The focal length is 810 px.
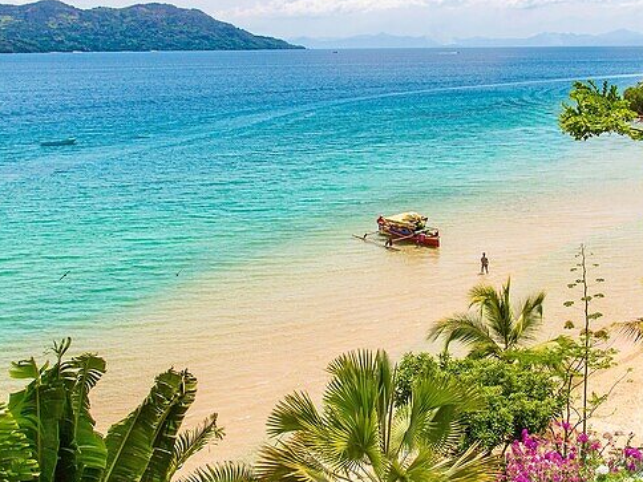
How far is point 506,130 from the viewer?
216 feet

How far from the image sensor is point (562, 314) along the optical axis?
22.1 metres

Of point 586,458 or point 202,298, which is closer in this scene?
point 586,458

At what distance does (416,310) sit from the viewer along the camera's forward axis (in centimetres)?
2306

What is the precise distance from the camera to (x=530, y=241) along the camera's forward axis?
98.0ft

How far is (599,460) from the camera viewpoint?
30.1ft

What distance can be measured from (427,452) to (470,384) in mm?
2411

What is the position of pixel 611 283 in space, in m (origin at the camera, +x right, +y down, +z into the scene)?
(9.02, 1.32, 24.41)

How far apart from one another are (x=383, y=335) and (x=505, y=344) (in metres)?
7.31

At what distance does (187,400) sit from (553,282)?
18020 mm

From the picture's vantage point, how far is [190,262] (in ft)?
95.3

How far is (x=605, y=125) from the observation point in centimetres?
721

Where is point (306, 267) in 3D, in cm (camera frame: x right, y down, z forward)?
(-45, 88, 2764)

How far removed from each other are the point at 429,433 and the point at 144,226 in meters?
27.0

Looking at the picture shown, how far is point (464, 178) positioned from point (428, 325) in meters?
23.2

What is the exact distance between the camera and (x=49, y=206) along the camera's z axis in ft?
130

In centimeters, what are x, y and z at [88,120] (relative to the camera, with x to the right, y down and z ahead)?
(-2189, -1157, 7949)

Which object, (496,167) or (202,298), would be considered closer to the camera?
(202,298)

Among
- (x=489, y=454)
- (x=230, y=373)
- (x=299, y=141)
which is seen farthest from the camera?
(x=299, y=141)

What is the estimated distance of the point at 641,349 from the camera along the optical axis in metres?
19.6

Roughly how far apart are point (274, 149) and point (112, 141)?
14052 millimetres

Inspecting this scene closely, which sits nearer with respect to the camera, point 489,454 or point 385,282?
point 489,454

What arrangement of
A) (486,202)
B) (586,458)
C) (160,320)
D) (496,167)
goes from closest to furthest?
(586,458) → (160,320) → (486,202) → (496,167)
